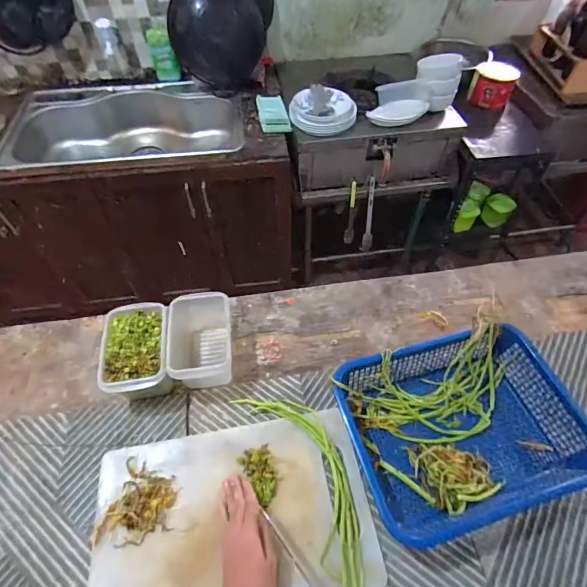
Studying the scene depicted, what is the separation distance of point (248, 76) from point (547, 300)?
1.315 metres

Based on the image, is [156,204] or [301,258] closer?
[156,204]

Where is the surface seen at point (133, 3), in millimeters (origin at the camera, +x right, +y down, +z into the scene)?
(-568, -1033, 1361)

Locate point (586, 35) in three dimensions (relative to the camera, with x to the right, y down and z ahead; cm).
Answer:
(95.2, -83.9, 124.5)

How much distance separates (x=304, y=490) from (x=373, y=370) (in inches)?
8.46

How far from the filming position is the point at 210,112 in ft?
5.220

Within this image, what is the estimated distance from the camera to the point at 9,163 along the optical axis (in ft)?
4.311

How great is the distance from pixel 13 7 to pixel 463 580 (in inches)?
75.64

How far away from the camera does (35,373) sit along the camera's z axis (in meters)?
0.724

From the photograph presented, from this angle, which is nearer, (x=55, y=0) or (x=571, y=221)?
(x=55, y=0)

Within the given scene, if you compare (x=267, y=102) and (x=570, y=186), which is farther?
(x=570, y=186)

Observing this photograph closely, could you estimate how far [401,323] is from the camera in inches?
30.26

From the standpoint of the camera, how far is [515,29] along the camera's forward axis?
1588mm

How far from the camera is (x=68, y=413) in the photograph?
2.177 ft

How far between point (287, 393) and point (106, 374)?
30.0 centimetres

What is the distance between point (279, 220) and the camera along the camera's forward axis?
5.035 ft

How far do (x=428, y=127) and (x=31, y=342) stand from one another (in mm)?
1341

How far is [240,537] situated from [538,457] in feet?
1.542

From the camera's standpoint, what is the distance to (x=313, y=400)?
0.670 m

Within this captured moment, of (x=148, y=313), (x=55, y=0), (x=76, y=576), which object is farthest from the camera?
(x=55, y=0)

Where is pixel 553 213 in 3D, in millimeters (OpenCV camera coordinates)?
(1003, -309, 1476)

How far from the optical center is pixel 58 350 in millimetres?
749

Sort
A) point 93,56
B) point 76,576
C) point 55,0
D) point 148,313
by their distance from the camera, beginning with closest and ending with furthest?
point 76,576, point 148,313, point 55,0, point 93,56
